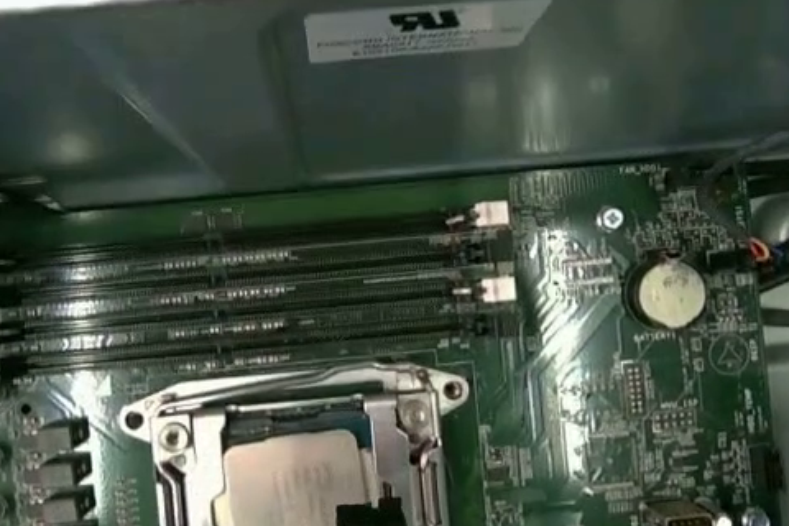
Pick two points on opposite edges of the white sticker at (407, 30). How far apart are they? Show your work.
Actual size ≈ 3.0 cm
Opposite edges: (306, 39), (538, 20)
Size in the image = √((538 - 306)² + (39 - 20)²) = 233 px
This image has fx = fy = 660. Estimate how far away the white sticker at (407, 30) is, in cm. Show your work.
Depth = focal length · actual size / size in the image = 660 · 3.0 / 233 = 8.5 cm
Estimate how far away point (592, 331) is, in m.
0.194
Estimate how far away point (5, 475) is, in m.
0.190
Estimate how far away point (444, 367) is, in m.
0.193
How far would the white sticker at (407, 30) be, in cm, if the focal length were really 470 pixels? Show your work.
Depth = focal length · actual size / size in the image = 470 · 3.0 / 233 = 6.1 cm
